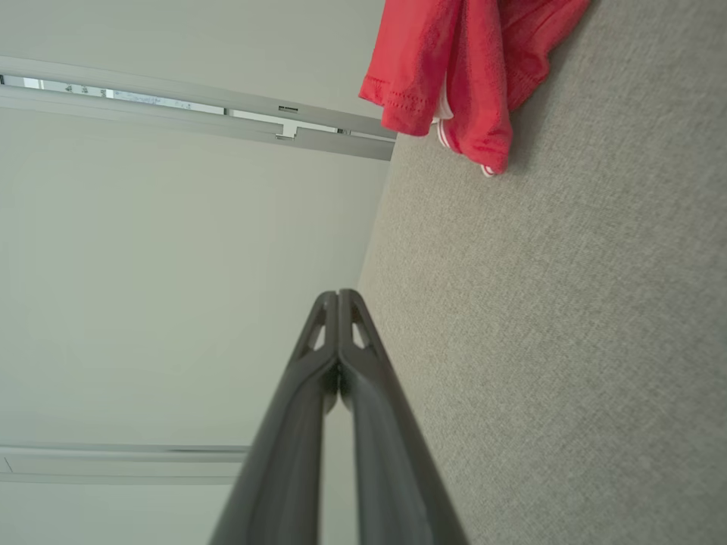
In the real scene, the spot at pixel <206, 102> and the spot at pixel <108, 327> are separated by 59.8 cm, point to point.
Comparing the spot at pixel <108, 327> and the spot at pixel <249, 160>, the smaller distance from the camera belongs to the spot at pixel <249, 160>.
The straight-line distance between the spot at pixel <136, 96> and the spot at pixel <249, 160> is 22.1 cm.
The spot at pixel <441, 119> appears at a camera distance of 22.2 cm.
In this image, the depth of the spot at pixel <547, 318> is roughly 18.6 cm.
